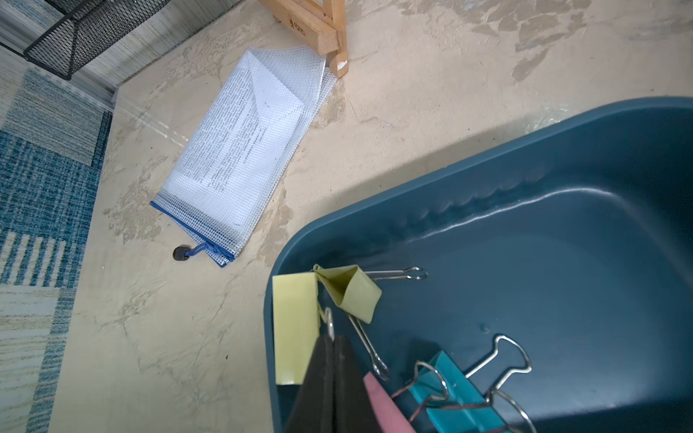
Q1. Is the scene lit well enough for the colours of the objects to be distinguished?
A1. Yes

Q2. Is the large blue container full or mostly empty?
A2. Mostly empty

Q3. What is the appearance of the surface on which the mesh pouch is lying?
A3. The pouch is lying on a beige surface with darker, mottled patches.

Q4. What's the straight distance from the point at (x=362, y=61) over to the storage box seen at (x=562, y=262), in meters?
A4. 0.236 meters.

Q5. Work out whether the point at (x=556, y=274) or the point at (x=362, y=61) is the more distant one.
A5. The point at (x=362, y=61).

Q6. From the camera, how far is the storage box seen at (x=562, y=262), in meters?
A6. 0.150 meters.

